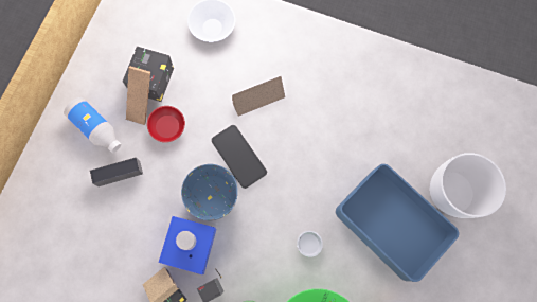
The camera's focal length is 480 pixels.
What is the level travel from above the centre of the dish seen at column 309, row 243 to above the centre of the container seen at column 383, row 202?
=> 20.7 centimetres
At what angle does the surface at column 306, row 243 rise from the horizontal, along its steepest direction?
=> 1°
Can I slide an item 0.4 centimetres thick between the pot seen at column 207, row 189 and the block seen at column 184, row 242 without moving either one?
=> yes
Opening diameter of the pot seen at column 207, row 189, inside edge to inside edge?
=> 12.7 centimetres
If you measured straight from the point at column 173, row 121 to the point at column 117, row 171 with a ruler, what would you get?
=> 19.0 centimetres
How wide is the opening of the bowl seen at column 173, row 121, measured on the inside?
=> 9.0 centimetres
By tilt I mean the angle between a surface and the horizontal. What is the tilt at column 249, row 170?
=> 0°
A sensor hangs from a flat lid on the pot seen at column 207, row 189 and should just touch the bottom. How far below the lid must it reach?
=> 6.7 centimetres
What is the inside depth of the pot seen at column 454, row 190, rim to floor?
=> 11.1 centimetres
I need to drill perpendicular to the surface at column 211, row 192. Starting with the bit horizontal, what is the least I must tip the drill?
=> 90°
